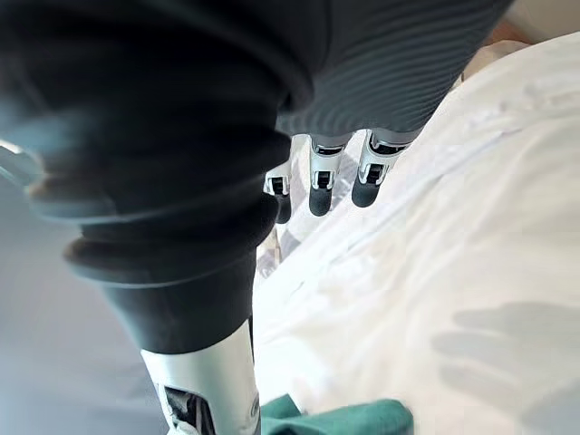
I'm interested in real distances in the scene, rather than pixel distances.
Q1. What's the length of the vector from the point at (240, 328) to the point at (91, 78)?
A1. 6 centimeters

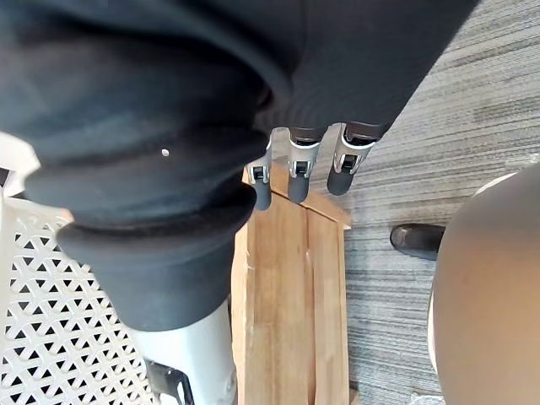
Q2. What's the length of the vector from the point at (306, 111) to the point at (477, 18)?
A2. 74 centimeters

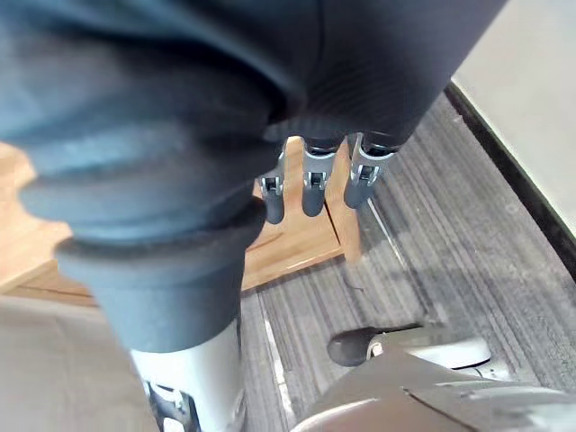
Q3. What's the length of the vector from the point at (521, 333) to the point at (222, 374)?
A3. 61 centimeters

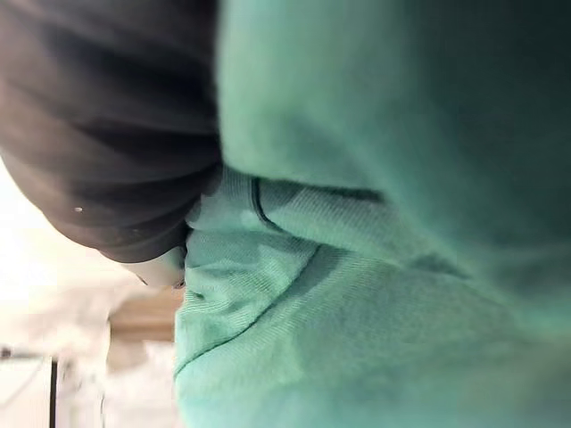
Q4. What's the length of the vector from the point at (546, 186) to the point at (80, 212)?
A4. 10 centimeters

